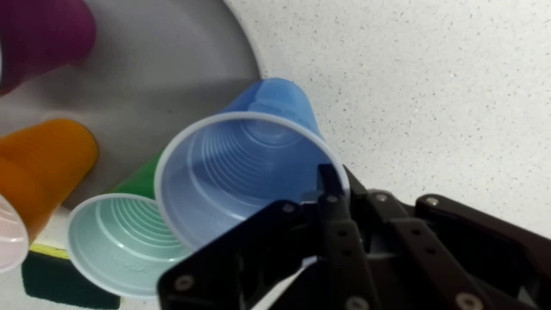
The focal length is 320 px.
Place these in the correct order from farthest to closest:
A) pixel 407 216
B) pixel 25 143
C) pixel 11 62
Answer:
1. pixel 25 143
2. pixel 11 62
3. pixel 407 216

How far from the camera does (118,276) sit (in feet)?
0.77

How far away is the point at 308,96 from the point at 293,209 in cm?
18.5

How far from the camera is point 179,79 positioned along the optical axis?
0.921 feet

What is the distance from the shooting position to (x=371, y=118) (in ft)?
0.97

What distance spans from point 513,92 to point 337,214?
0.27m

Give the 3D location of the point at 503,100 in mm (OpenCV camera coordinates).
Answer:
(206, -50, 288)

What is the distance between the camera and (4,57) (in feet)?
0.53

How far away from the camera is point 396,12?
25.9 cm

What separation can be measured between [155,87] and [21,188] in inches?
4.99

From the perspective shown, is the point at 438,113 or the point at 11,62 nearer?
the point at 11,62

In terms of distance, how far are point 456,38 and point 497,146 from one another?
0.12 metres

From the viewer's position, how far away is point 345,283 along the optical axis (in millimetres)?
75

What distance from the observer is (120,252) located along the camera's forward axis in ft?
0.80

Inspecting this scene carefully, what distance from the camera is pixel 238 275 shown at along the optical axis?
0.306ft

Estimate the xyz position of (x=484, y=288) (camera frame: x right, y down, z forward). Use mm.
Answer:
(54, 34, 82)

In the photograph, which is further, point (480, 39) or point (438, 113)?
point (438, 113)

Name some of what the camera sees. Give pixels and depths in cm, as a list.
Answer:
- blue cup [258,148]: 24.5 cm
- green cup [129,245]: 24.9 cm
